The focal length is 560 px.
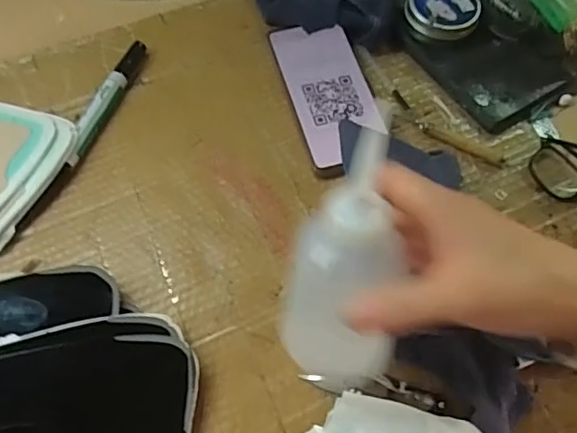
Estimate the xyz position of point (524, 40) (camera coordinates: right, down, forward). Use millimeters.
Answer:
(217, -161, 518)

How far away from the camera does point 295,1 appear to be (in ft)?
1.73

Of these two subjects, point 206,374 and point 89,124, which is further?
point 89,124

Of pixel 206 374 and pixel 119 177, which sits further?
pixel 119 177

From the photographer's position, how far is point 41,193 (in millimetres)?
459

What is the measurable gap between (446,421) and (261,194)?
224 millimetres

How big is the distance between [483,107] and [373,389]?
0.884ft

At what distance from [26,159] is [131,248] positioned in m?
0.12

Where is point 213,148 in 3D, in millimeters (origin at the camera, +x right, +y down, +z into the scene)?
(-66, -60, 500)

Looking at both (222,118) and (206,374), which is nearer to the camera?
(206,374)

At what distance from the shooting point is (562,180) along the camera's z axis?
0.48m

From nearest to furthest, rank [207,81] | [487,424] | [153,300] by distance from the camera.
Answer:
[487,424]
[153,300]
[207,81]

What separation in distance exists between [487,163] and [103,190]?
12.94 inches

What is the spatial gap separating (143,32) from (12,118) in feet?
0.50

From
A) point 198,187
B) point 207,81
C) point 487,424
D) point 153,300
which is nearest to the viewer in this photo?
point 487,424

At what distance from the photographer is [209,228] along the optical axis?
0.45 m

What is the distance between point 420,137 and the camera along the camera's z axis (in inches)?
19.66

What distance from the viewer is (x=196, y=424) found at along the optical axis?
38.2cm

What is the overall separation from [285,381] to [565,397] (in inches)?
7.93

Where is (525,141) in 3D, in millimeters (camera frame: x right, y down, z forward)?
(206, -65, 489)

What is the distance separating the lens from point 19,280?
41.4 cm

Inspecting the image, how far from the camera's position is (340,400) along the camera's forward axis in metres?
0.39

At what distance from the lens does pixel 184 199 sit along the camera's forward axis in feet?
1.54
